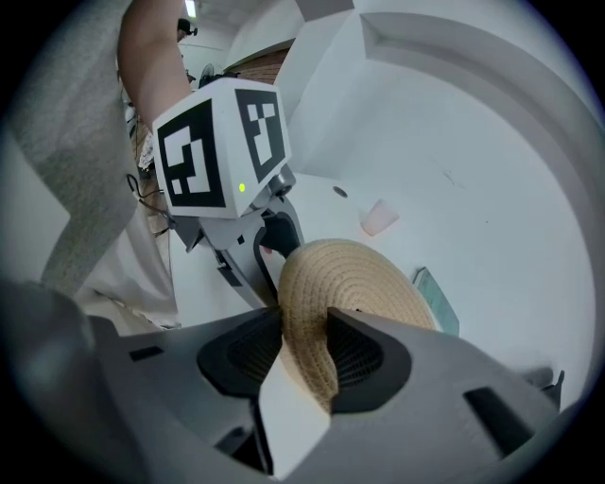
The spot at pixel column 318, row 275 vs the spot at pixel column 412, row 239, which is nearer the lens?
The spot at pixel column 318, row 275.

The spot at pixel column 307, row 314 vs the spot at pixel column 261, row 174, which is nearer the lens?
The spot at pixel column 261, row 174.

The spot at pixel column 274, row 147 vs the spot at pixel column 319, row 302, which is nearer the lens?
The spot at pixel column 274, row 147.

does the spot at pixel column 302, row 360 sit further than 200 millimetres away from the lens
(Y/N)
N.

